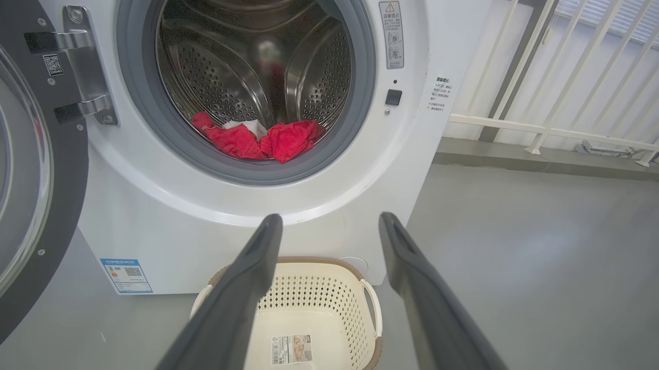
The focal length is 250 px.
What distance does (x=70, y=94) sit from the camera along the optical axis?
0.895 feet

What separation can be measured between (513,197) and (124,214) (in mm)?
1433

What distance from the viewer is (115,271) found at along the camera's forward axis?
0.478 meters

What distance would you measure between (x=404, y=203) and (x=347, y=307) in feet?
0.834

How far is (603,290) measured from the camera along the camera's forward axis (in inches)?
29.33

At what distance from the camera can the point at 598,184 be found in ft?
4.612

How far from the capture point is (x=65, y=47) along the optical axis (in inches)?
10.24

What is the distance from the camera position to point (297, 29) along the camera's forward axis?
0.580m

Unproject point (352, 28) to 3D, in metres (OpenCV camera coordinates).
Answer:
(0.029, -0.222, 0.321)

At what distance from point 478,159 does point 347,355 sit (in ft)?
4.350

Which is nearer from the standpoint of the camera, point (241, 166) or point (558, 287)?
point (241, 166)

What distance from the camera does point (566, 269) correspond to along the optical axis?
81.1cm

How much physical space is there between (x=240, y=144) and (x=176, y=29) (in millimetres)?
382

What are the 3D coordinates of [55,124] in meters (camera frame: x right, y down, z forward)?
(-0.301, -0.083, 0.260)

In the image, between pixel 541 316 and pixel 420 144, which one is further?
pixel 541 316

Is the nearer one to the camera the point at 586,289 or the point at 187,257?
the point at 187,257

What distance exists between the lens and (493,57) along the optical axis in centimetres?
126.6
